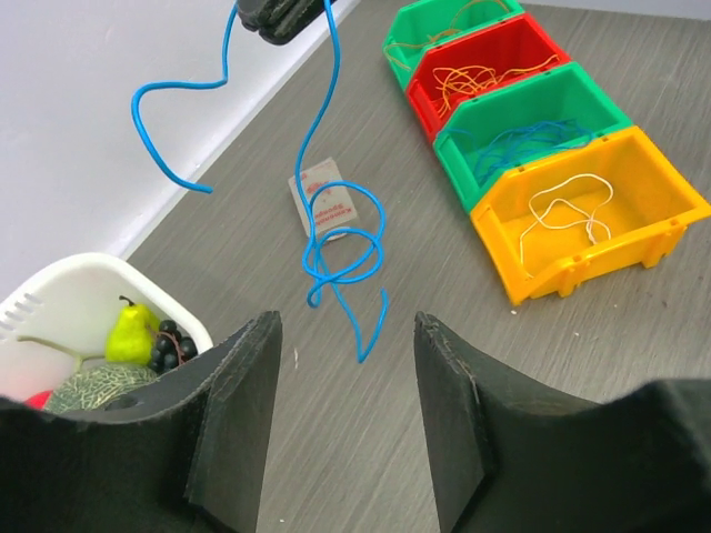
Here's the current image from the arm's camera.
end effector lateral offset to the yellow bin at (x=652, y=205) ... right by 11.9 in
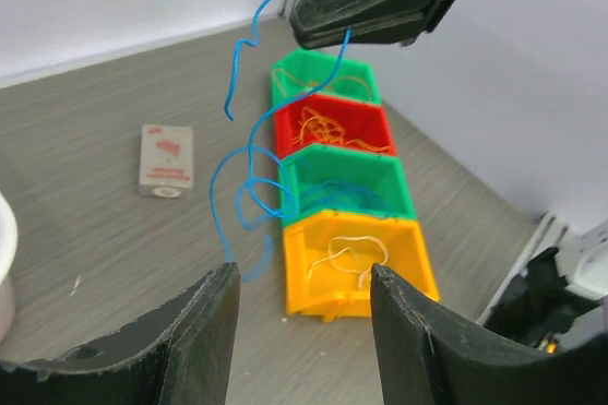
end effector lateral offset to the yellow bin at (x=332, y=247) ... right by 1.3 in
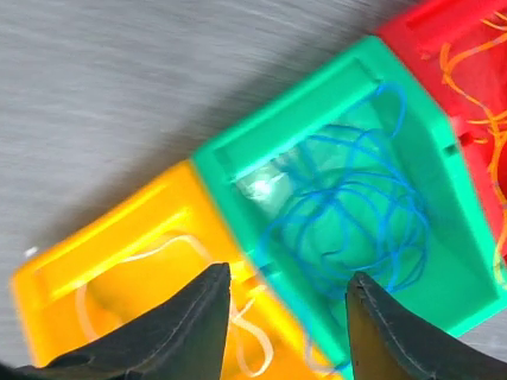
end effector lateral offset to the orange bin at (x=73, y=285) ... left by 4.6 in
